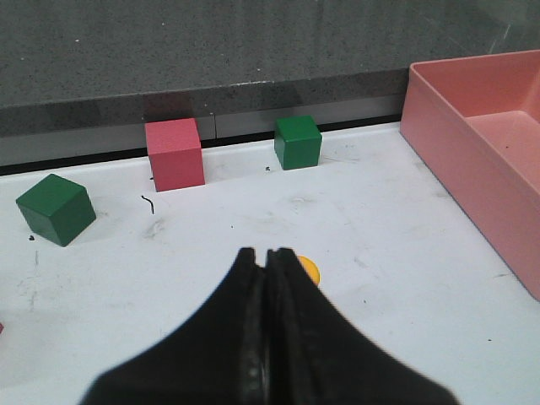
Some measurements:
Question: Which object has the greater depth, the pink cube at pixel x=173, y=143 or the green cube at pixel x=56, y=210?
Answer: pink cube

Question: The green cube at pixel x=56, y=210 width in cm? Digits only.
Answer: 7.0

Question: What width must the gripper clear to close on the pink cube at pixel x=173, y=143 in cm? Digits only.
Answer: 5.8

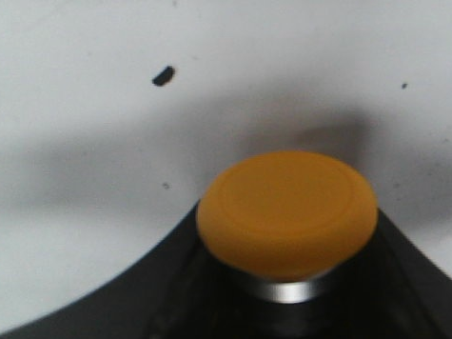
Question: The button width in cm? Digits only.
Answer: 3.8

